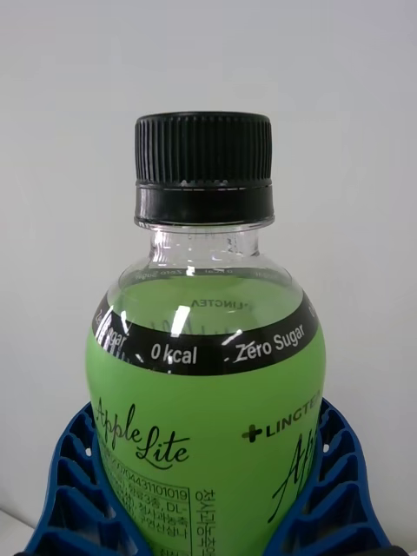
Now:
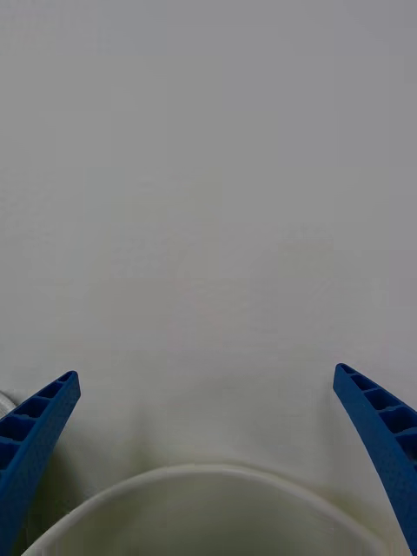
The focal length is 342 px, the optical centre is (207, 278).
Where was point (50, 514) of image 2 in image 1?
out of view
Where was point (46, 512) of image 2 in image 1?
out of view
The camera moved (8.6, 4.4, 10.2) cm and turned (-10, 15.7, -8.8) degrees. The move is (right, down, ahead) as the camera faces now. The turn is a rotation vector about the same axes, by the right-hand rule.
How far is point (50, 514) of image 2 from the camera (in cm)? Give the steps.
Match in image 1: out of view, so can't triangulate
Depth: about 24.0 cm
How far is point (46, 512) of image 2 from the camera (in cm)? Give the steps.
Match in image 1: out of view, so can't triangulate
Depth: about 24.0 cm
